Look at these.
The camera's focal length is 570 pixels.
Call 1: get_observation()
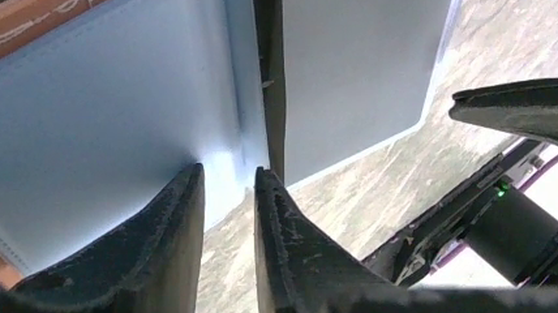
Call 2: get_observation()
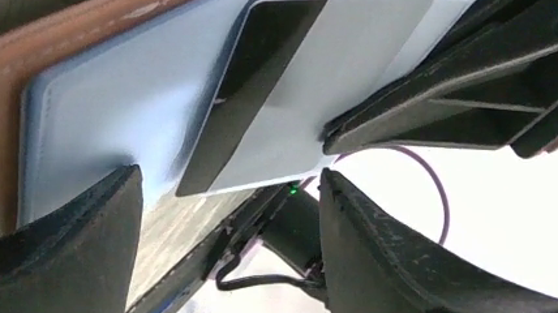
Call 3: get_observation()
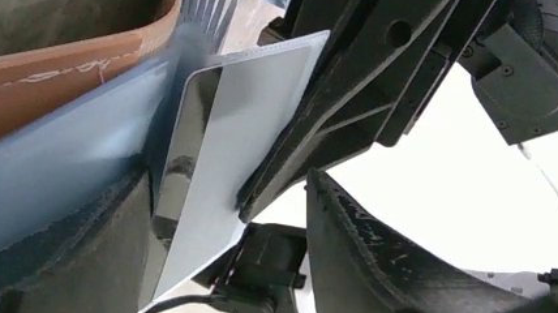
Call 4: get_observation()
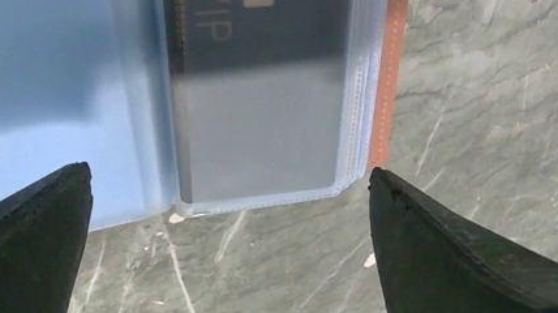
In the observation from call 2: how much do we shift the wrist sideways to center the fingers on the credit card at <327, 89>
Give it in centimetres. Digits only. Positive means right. 2.8
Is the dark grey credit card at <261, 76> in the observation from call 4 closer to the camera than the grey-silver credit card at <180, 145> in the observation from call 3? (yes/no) no
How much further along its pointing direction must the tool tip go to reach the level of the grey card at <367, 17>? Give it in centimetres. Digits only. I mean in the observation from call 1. 1.7
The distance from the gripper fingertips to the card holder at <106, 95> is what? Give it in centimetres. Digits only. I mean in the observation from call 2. 4.9
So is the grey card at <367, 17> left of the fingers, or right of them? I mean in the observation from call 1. right
